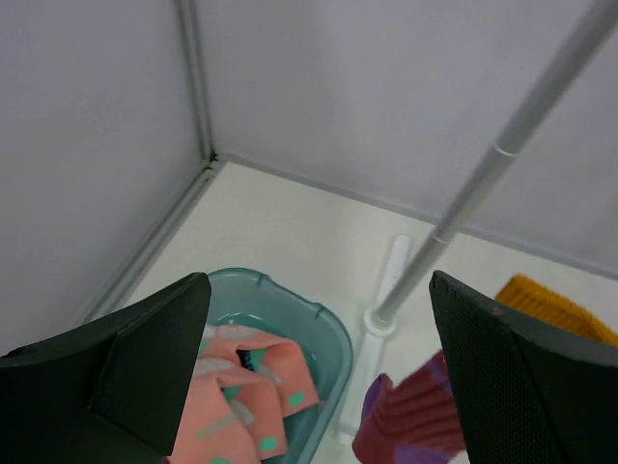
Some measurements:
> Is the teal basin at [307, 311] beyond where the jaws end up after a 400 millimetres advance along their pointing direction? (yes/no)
no
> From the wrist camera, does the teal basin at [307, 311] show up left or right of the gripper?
left
